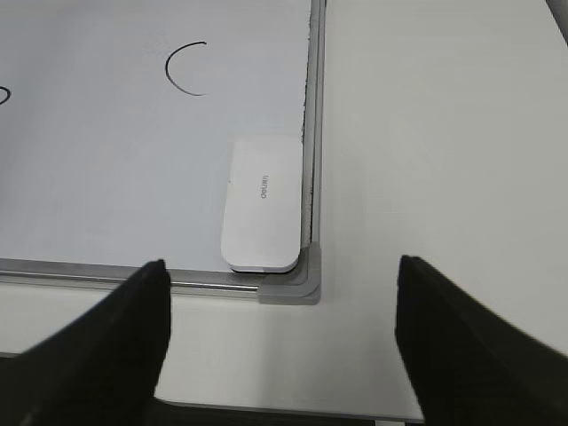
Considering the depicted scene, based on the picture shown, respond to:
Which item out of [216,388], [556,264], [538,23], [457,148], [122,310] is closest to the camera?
[122,310]

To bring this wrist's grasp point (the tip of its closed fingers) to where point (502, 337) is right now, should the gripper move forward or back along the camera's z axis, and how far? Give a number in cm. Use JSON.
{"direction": "back", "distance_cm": 4.1}

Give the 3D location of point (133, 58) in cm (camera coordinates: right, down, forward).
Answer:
(-17.4, -15.9, 50.1)

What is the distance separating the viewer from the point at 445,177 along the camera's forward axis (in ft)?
1.320

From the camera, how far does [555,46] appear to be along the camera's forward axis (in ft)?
1.649

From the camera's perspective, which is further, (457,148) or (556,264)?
(457,148)

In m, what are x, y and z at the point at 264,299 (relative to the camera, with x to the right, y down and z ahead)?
(-0.016, 0.079, 0.336)

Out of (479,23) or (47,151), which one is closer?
(47,151)

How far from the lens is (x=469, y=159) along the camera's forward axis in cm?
41.4

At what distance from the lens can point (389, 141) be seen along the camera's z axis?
0.429 meters

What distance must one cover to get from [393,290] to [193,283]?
6.15 inches

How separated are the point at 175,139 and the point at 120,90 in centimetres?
9.9

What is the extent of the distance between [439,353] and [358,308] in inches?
9.80

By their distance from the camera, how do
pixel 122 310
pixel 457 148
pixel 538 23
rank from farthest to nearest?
pixel 538 23
pixel 457 148
pixel 122 310

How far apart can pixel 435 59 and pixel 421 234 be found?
23.1cm

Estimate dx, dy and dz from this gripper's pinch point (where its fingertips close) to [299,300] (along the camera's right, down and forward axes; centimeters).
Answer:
(1.1, 5.3, 21.1)

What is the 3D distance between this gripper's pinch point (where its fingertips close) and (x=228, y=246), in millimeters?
216

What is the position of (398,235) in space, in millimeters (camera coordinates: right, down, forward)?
(96, 33, 370)

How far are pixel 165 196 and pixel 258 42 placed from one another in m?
0.230

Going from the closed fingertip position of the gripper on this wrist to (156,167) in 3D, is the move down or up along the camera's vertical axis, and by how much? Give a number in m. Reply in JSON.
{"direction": "up", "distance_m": 0.053}

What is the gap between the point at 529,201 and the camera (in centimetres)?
38.5

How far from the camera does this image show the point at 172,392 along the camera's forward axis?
1.005ft

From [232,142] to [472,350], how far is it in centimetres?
36.5

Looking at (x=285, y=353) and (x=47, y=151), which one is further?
(x=47, y=151)

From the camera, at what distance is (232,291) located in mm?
337

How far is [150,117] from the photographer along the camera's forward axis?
0.447m

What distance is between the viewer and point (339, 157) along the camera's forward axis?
16.52 inches
